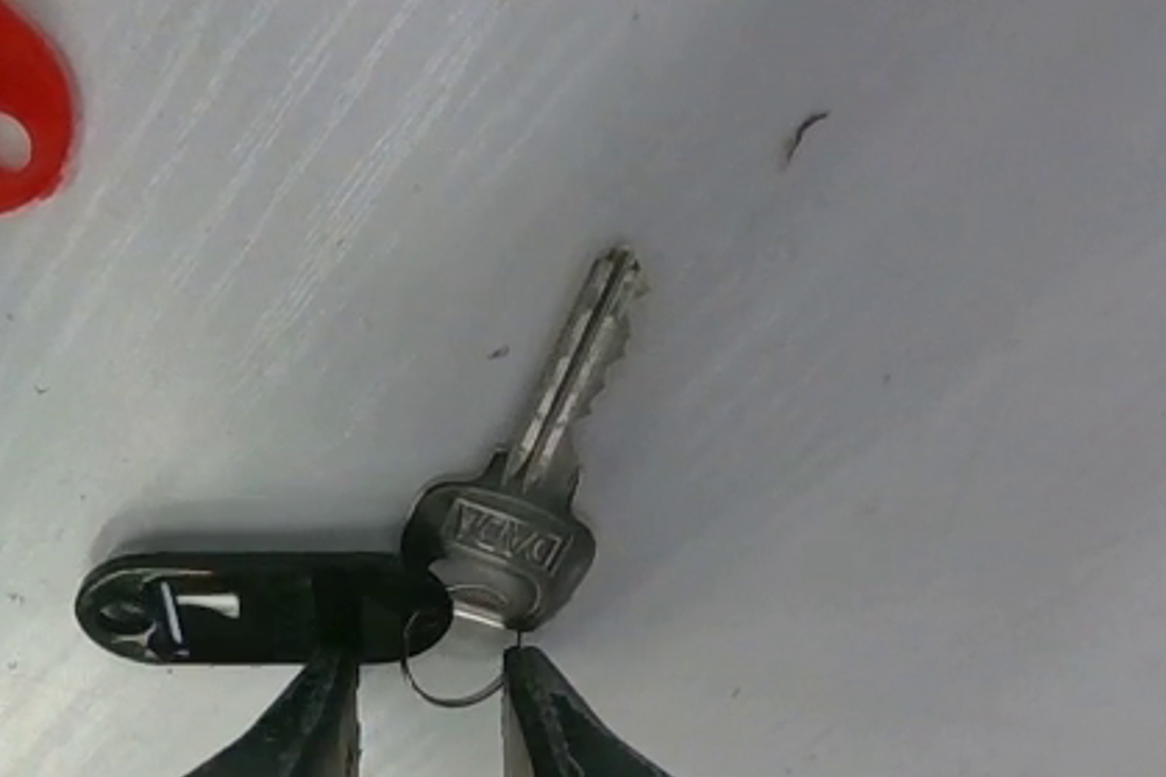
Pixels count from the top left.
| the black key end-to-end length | 5 centimetres |
